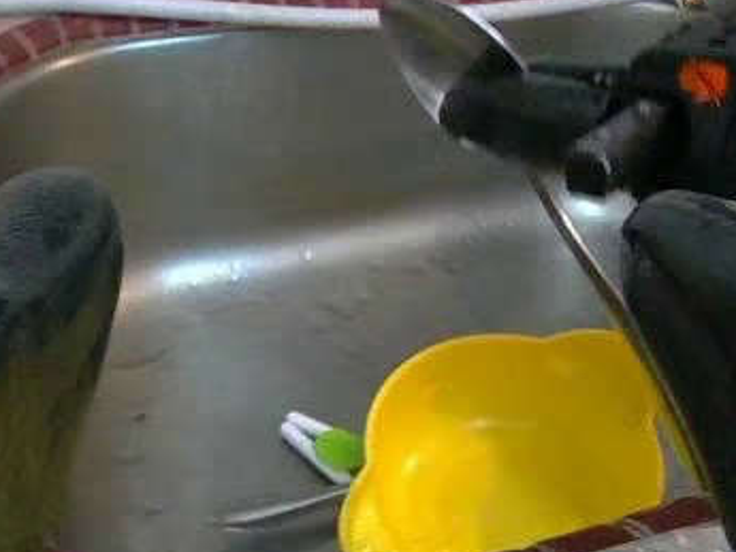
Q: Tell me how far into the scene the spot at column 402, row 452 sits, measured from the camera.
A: 14.0in.
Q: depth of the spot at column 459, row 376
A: 14.5in.
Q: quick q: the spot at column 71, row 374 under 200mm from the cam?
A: Yes.
